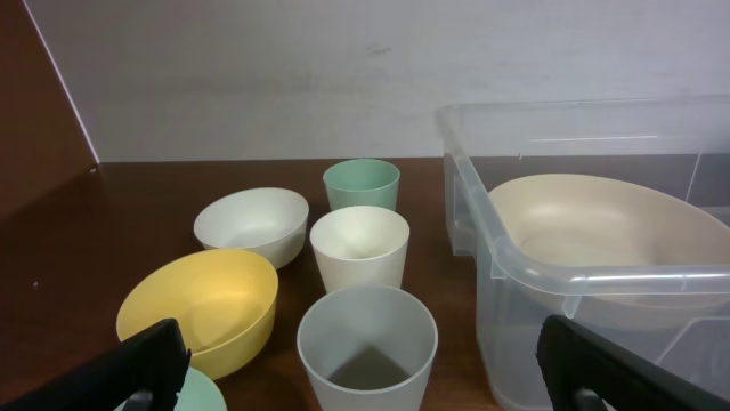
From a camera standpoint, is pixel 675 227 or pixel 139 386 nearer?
pixel 139 386

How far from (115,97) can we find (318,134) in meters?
0.350

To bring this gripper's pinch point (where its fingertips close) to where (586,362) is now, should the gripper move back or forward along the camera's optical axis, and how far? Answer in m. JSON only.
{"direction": "back", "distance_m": 0.019}

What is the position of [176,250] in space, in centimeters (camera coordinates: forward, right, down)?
(43.0, -22.2, 5.1)

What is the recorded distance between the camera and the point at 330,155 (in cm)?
63.9

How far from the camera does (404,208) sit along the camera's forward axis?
1.587 feet

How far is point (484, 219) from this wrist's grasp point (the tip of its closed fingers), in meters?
0.144

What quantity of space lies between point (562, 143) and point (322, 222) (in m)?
0.279

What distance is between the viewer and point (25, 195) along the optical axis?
553 millimetres

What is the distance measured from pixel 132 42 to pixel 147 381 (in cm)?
66.1

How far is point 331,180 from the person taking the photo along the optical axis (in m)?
0.387

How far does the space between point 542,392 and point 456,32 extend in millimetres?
474

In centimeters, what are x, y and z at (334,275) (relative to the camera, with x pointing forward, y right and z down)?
(27.7, -2.4, 5.2)

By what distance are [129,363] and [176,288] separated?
283mm

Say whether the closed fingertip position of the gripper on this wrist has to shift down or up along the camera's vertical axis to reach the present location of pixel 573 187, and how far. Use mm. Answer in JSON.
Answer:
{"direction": "up", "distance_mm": 54}

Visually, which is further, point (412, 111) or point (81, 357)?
point (412, 111)

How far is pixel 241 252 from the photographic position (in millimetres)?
334

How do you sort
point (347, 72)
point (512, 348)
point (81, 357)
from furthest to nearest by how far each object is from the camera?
point (347, 72)
point (81, 357)
point (512, 348)

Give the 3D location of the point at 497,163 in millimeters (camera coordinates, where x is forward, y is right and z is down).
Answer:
(416, 147, -48)

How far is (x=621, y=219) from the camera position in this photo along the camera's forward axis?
0.386 meters

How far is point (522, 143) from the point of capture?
40.3 cm

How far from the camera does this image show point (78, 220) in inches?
19.77

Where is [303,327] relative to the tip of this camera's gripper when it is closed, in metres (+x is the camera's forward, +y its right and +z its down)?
(0.115, -0.035, 0.035)

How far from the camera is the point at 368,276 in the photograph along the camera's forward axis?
0.886 ft

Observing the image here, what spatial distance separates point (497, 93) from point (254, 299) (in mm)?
462

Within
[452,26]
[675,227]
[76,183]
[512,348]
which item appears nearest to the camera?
[512,348]

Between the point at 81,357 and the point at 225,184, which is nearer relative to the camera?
the point at 81,357
